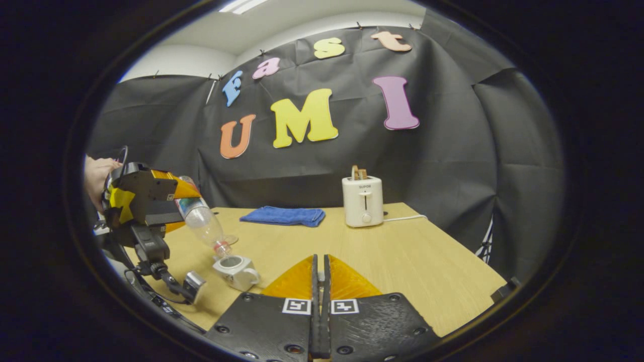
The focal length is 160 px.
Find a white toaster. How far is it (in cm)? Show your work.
Position in the image: (360, 190)
Endpoints: (343, 202), (382, 200)
Size in the image = √((382 − 343)² + (202 − 200)²) = 39 px
Physical size ≈ 12.2 cm
Distance from the camera = focal length × physical size ÷ size in the image = 160 × 12.2 ÷ 39 = 50.1 cm
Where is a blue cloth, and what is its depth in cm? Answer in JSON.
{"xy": [271, 215], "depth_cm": 64.7}
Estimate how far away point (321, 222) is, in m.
0.579
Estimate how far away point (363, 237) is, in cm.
41.5
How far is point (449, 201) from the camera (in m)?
0.545
